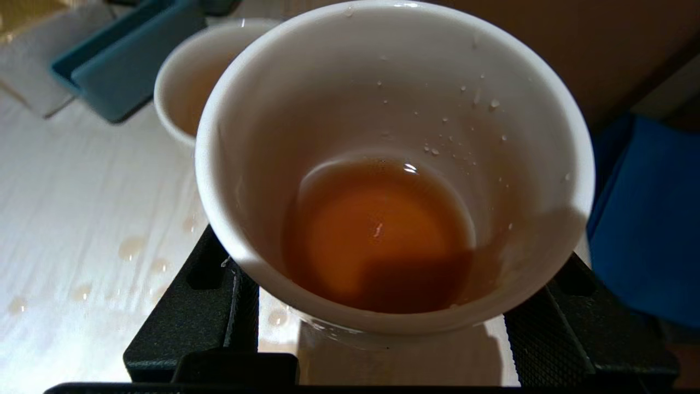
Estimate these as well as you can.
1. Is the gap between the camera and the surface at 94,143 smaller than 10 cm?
no
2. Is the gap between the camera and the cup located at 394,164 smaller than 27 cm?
yes
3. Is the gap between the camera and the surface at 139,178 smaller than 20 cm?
no
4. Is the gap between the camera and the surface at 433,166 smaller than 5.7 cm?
no
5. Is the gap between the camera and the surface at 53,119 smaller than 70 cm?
yes
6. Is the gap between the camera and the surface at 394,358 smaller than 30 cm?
yes
